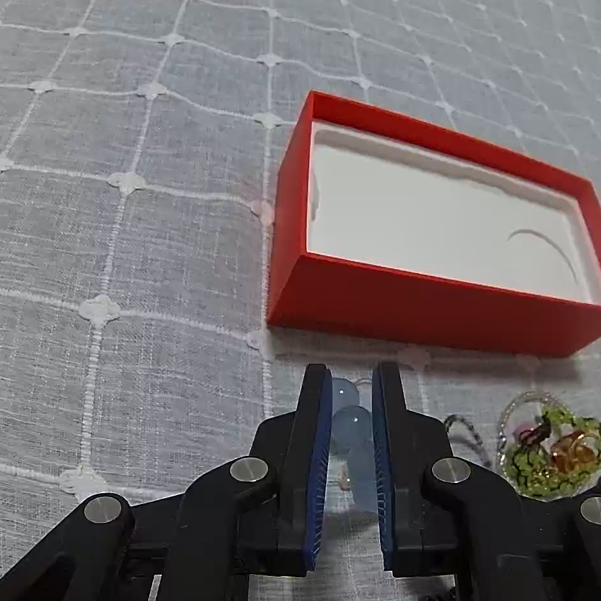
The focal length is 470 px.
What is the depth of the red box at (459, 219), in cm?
24.3
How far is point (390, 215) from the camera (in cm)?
21.4
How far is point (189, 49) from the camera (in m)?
0.291
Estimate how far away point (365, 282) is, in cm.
17.6
